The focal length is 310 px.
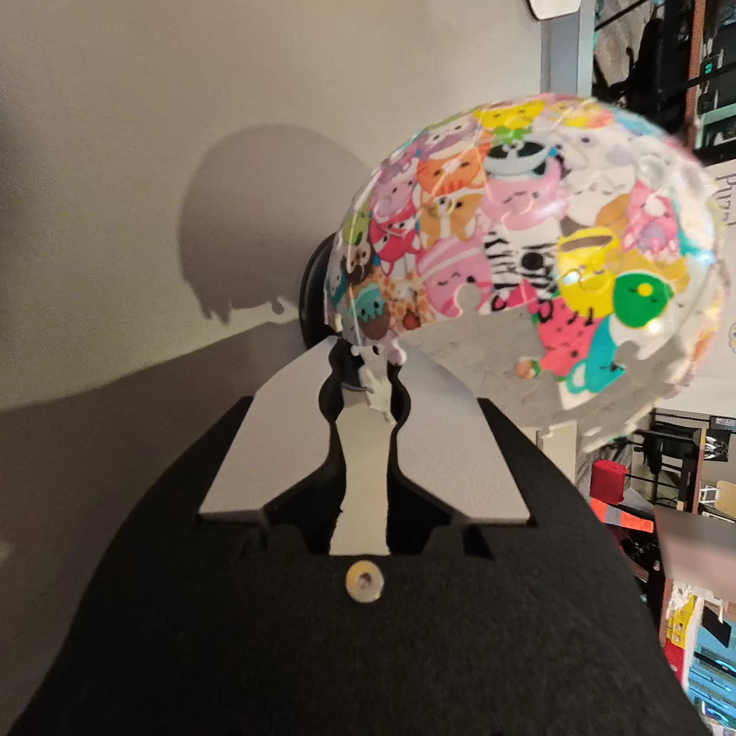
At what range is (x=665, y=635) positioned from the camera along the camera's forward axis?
2.02 metres

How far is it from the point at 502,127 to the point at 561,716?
107mm

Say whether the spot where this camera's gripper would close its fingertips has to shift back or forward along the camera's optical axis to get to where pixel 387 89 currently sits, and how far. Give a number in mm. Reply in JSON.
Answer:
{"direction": "forward", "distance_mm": 31}

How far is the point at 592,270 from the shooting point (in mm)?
64

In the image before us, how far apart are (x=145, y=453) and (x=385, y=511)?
14.3cm

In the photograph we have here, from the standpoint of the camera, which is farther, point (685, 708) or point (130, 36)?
point (130, 36)

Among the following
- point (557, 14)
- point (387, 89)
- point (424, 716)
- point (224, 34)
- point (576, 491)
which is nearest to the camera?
point (424, 716)

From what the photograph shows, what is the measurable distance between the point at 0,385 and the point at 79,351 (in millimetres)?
19

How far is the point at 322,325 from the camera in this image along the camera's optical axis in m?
0.15

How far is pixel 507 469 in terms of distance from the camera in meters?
0.07

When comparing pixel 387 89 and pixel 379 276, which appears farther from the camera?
pixel 387 89

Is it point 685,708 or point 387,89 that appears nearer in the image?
point 685,708

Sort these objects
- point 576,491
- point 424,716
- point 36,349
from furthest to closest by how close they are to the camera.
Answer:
point 36,349, point 576,491, point 424,716

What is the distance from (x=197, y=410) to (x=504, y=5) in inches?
14.79

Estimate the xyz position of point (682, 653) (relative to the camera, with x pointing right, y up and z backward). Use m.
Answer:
(2.129, -1.929, -2.088)

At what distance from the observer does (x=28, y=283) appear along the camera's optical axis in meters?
0.09

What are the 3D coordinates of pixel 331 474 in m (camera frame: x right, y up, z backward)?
(-0.008, -0.024, -0.070)

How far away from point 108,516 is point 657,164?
18.3 cm

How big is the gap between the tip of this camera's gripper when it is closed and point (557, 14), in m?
0.43

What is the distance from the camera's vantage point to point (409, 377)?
0.10 metres

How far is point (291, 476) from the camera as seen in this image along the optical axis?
0.07m

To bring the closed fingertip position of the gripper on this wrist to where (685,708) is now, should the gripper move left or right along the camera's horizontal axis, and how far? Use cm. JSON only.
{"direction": "right", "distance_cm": 4.3}

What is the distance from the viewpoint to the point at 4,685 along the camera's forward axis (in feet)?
0.30

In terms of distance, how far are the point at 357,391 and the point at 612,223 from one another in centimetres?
13.2

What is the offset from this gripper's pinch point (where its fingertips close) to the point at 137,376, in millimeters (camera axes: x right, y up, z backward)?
(-80, -13, 35)

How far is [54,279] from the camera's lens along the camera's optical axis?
92 millimetres

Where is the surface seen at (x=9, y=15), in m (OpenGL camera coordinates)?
(-0.095, 0.094, -0.082)
